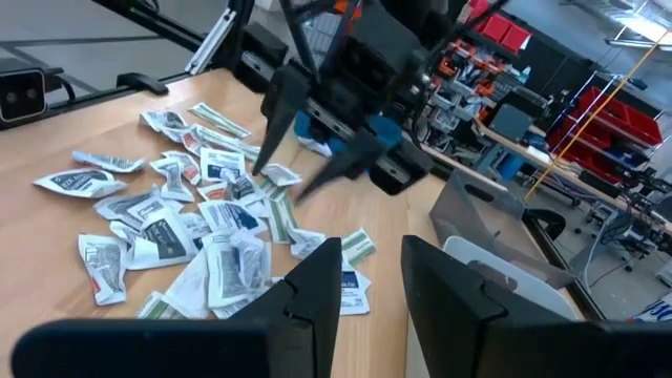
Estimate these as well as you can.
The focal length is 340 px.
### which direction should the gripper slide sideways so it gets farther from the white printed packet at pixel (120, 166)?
Right

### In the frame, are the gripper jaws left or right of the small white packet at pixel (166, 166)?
Right

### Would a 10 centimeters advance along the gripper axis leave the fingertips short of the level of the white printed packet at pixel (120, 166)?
Yep

